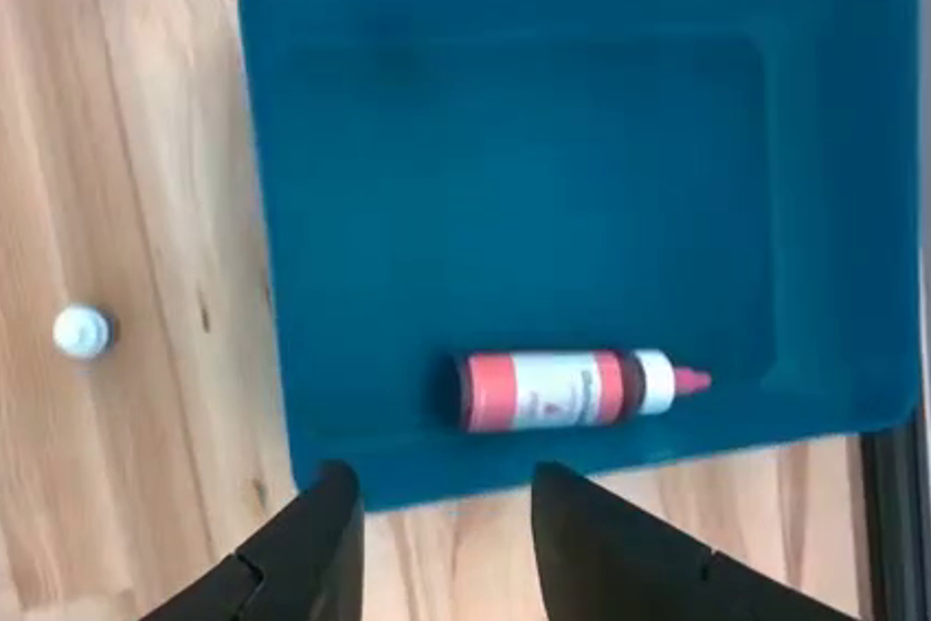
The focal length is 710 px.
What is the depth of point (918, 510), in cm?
35.9
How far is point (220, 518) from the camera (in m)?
0.30
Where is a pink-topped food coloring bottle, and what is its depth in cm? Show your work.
Position in the image: (565, 385)
Endpoints: (582, 351), (586, 427)
Apparent size = √((586 - 582)² + (427 - 351)²) = 76 px
Physical size ≈ 3.2 cm
Depth = focal length × physical size / apparent size = 710 × 3.2 / 76 = 29.9 cm
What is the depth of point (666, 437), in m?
0.28
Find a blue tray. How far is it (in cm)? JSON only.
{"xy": [554, 143], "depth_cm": 31.5}
